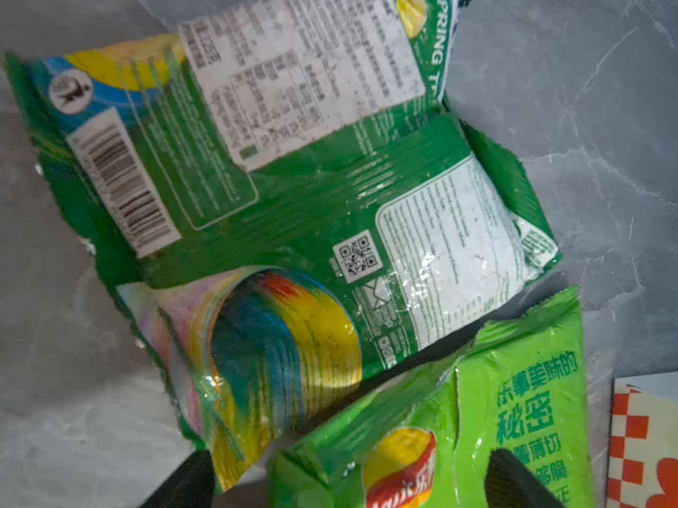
**Question:** Suppose the frame were flipped horizontally; would the large light-green crisp packet @ 406,480 then be rightward of the small dark-green crinkly packet @ 295,174?
[A] yes
[B] no
**Answer:** B

**Question:** If this photo were mirrored horizontally, which would appear on the right, the small dark-green crinkly packet @ 295,174 or the large light-green crisp packet @ 406,480?
[A] the small dark-green crinkly packet
[B] the large light-green crisp packet
**Answer:** A

**Question:** Cutting away the image from the top down, is the large light-green crisp packet @ 406,480 gone before the small dark-green crinkly packet @ 295,174?
[A] yes
[B] no
**Answer:** B

**Question:** If the items were listed from top to bottom as they appear in the image, would the small dark-green crinkly packet @ 295,174 come after the large light-green crisp packet @ 406,480?
[A] yes
[B] no
**Answer:** B

